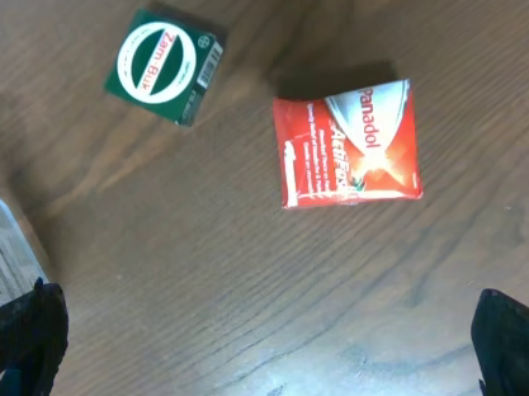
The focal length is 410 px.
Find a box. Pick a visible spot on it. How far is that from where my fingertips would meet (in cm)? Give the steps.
Where the fingertips would meet: pixel (268, 320), depth: about 9.5 cm
Box: pixel (166, 62), depth: about 27.4 cm
Forward = object depth - fingertip depth = 27.4 - 9.5 = 17.9 cm
Right of the fingertips: about -6.8 cm
Down from the fingertips: about -10.6 cm
Distance = sqrt(forward^2 + right^2 + down^2) = sqrt(17.9^2 + (-6.8)^2 + (-10.6)^2) = 21.9 cm
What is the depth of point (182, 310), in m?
0.28
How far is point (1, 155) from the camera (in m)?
0.32
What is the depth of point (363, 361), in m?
0.26
